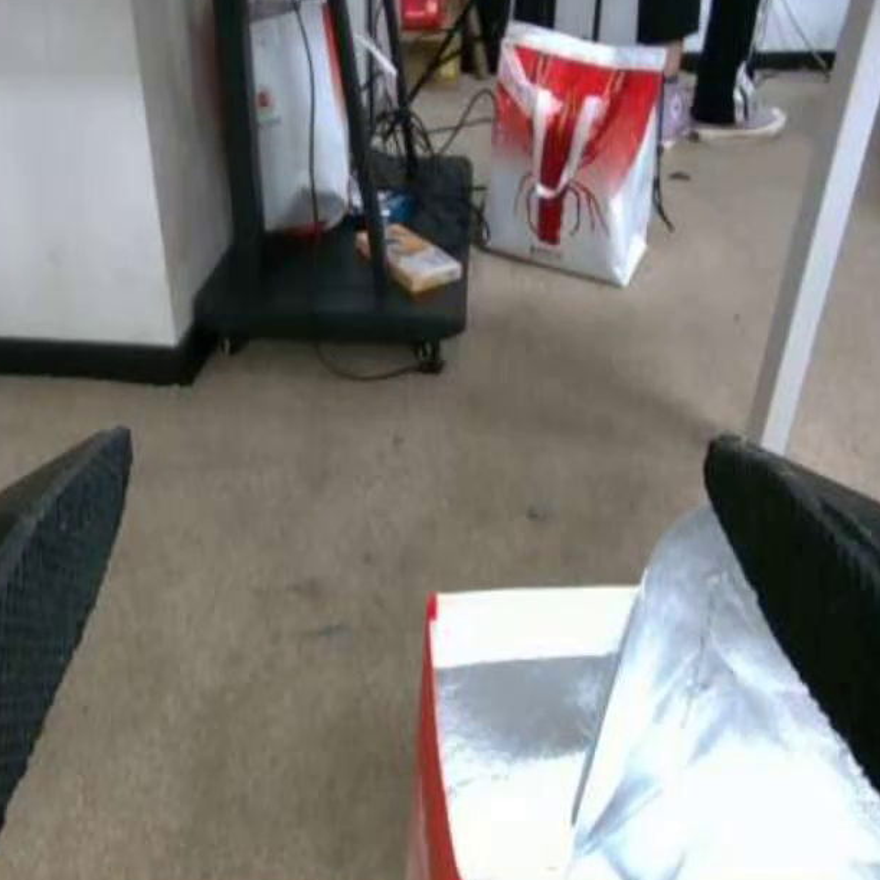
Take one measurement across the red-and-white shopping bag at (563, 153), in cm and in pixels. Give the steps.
Physical size ≈ 27.7 cm
Edge pixels: (493, 147), (654, 161)
Apparent size = √((654 - 493)² + (161 - 147)²) = 162 px
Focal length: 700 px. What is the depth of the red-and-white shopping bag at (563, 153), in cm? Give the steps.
Distance from the camera = focal length × physical size / apparent size = 700 × 27.7 / 162 = 119.7 cm
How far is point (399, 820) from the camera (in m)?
0.544
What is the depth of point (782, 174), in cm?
166.2
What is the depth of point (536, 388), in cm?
100.1
